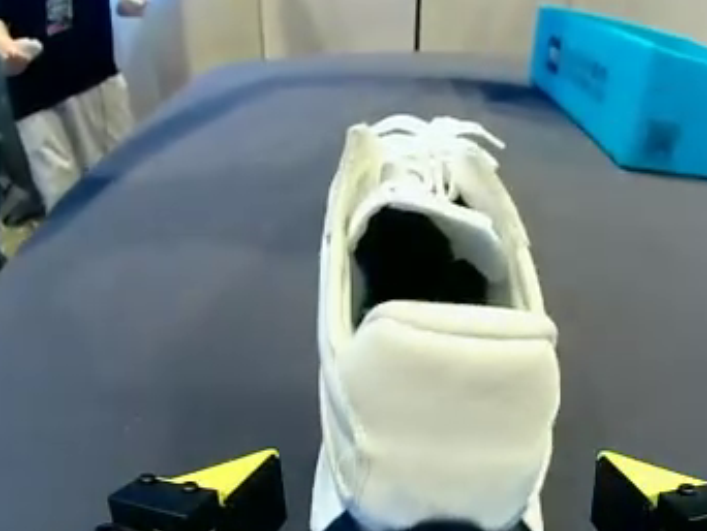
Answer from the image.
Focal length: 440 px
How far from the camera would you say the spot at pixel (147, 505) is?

~7.2 cm

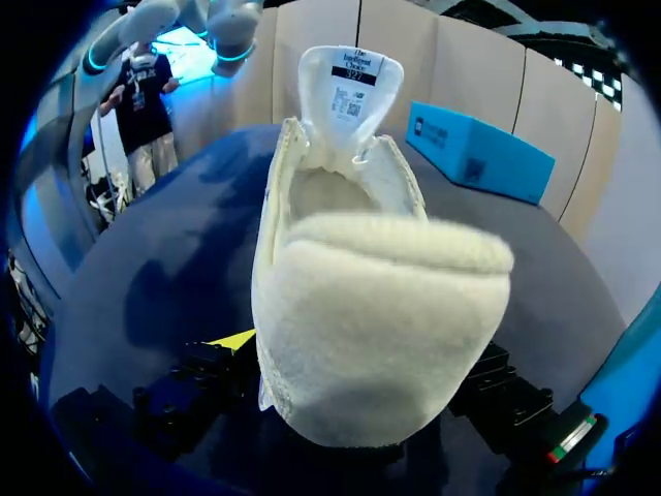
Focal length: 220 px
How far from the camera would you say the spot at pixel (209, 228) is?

~21.7 cm

